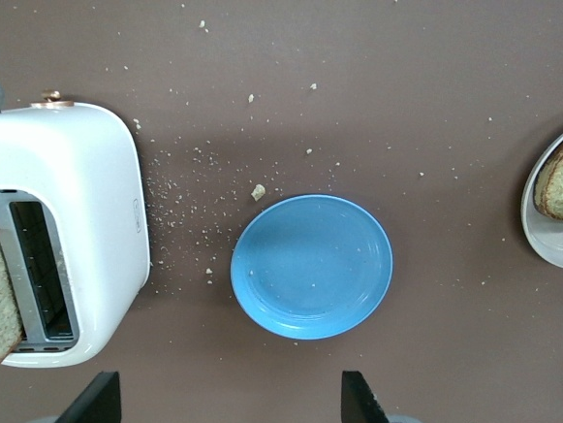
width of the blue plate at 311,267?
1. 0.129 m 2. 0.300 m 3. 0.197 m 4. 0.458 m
3. 0.197 m
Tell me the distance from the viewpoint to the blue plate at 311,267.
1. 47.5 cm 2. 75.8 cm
1. 47.5 cm
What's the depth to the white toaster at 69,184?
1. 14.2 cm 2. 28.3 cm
2. 28.3 cm
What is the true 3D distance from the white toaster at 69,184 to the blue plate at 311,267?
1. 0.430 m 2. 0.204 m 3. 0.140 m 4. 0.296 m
4. 0.296 m
